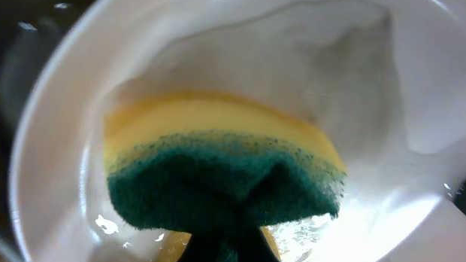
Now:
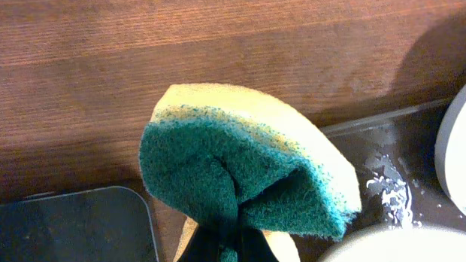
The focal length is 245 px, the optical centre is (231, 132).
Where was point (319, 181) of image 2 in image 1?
moved
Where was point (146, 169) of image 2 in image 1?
on the gripper
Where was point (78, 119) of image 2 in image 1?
out of view
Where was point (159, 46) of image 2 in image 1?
out of view
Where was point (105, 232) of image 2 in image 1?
out of view
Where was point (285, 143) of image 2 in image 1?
moved
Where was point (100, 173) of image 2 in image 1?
out of view
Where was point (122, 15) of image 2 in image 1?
out of view
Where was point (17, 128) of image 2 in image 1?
out of view
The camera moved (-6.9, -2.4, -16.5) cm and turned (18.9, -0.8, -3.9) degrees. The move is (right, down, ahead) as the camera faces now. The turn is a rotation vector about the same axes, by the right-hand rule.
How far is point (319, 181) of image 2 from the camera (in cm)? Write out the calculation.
In image 1: it moved, so can't triangulate
Depth by eye ≈ 6.9 cm
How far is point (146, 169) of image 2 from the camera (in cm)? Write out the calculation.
In image 1: it moves with the camera, so can't triangulate
Depth by eye ≈ 7.7 cm
